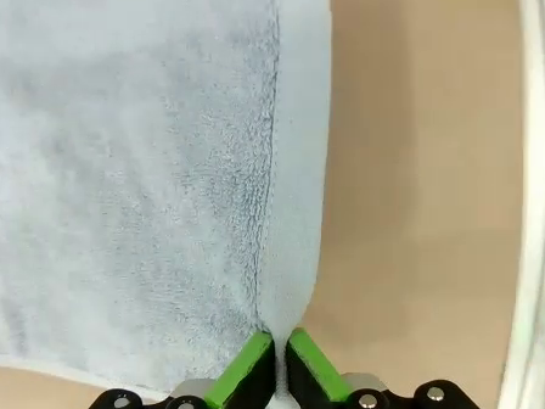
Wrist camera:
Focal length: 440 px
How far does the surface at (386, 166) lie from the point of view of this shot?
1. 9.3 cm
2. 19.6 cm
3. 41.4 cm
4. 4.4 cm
2.
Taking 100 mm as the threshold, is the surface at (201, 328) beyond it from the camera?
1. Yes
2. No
1.
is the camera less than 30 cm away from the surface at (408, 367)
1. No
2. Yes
2.
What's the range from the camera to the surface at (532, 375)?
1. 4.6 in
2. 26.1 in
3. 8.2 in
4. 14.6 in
4.
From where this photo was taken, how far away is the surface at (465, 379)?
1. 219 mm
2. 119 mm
1.
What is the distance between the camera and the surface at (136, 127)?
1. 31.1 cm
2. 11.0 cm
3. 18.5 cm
3.
